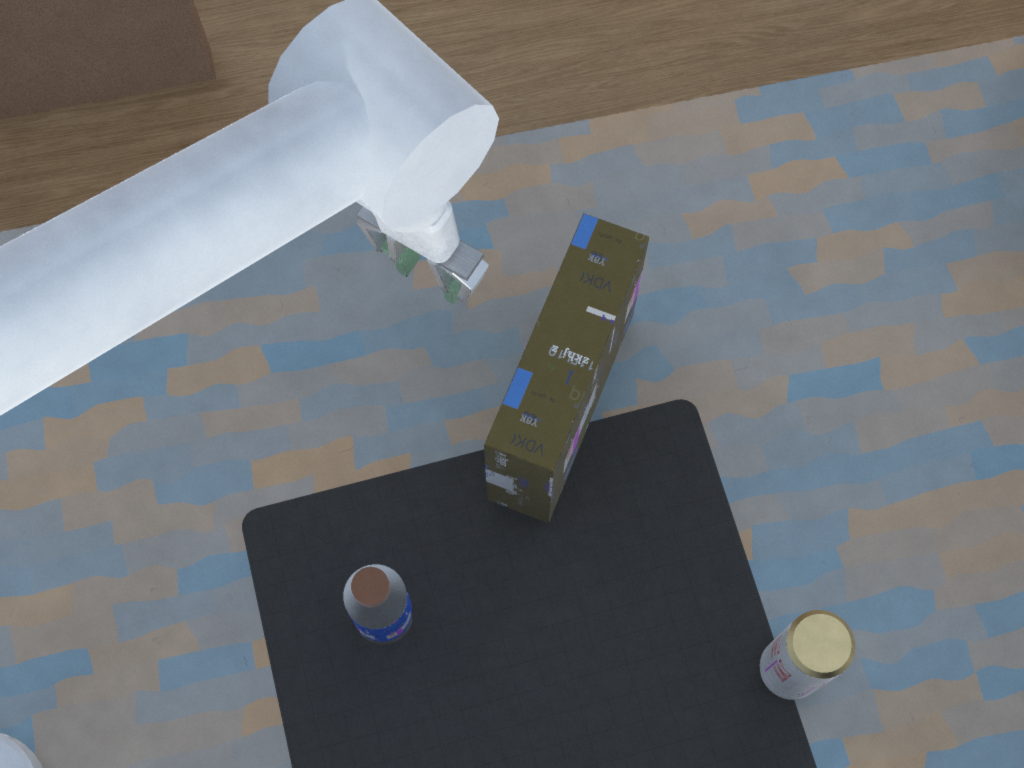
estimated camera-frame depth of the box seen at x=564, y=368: 1.121 m.
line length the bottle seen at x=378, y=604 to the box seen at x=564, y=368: 0.238 m.
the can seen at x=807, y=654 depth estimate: 1.075 m.
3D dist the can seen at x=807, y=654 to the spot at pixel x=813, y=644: 0.009 m.
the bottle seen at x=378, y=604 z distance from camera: 1.104 m.
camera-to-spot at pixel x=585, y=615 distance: 1.220 m.
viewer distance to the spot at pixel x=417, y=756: 1.179 m.
